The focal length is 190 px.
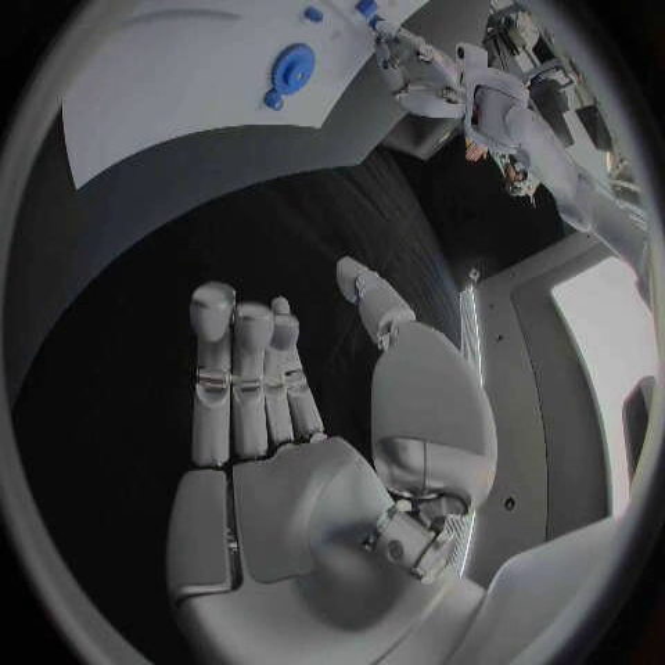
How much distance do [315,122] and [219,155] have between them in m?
0.186

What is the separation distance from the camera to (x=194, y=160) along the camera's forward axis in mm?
158

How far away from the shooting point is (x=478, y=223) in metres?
1.957

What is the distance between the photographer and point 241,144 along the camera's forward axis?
19.9 cm

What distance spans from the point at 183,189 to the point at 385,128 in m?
0.644

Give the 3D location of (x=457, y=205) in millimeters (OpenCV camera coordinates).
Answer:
(1804, -1385, 1984)

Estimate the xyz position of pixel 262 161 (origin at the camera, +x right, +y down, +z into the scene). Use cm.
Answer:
(-11.2, -23.7, 26.4)

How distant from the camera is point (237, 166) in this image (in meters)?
0.230

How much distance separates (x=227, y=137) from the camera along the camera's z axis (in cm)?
17.2

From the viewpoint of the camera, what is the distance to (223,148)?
0.182m

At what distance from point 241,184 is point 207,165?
0.092 meters

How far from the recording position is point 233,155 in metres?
0.205

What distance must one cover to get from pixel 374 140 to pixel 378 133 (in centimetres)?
3.2

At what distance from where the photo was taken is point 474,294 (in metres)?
2.348

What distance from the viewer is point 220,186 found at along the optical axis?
23.4 cm

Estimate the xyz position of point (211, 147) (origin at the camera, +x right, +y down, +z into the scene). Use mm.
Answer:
(-144, -184, 164)
